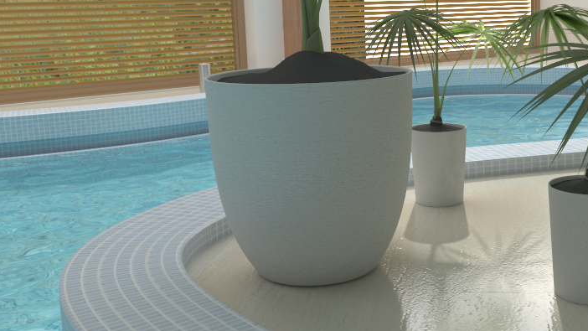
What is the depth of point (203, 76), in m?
7.386
